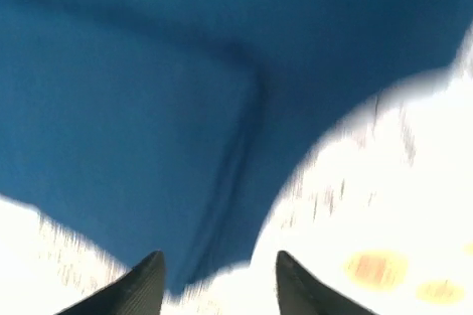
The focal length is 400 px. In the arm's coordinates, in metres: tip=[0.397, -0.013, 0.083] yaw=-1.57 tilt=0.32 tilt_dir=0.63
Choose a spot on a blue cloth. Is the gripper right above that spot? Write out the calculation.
Blue cloth: pixel (140, 100)
Spot straight below the gripper: (246, 170)
Error right in the picture ≈ -0.052 m
Error up in the picture ≈ 0.034 m
Picture right, in the arm's axes = (cos(yaw), sin(yaw)) = (cos(-1.57), sin(-1.57)) = (0.001, -1.000)
Picture up, in the arm's axes = (-sin(yaw), cos(yaw)) = (1.000, 0.001)
Move = error right × picture right + error up × picture up = -0.052 × (0.001, -1.000) + 0.034 × (1.000, 0.001) = (0.034, 0.052) m
Goal = tip + move = (0.397, -0.013) + (0.034, 0.052) = (0.431, 0.039) m
Distance to move = √(0.034² + 0.052²) = 0.062 m
Lined up (within 0.02 m)? 0.062 ≥ 0.02, so no
